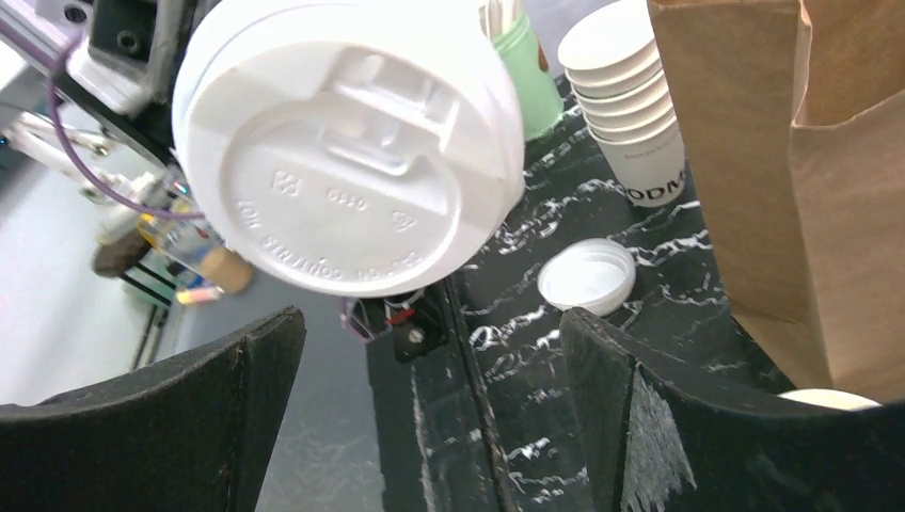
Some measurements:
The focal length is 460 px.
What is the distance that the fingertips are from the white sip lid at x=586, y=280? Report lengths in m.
0.351 meters.
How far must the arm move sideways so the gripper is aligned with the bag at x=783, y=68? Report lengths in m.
Right 0.130 meters.
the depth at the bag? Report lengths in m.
0.167 meters.
